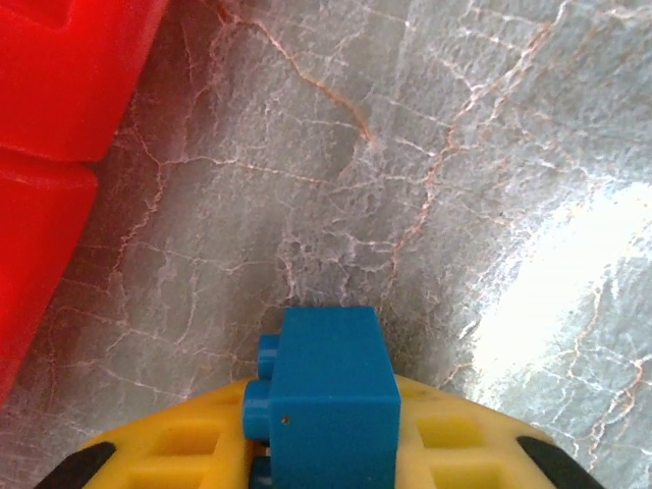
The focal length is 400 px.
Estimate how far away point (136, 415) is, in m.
0.10
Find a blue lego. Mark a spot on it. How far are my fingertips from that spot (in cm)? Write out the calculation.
Where the fingertips would meet: pixel (326, 393), depth ≈ 9.4 cm
Blue lego: pixel (322, 401), depth ≈ 5.9 cm
Ahead = object depth - fingertip depth = 5.9 - 9.4 = -3.5 cm
Right of the fingertips ≈ -0.1 cm
Down from the fingertips ≈ -1.2 cm
Straight-line distance = √(ahead² + right² + down²) = √((-3.5)² + (-0.1)² + (-1.2)²) = 3.7 cm
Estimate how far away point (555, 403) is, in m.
0.09
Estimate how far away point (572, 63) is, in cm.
7.1
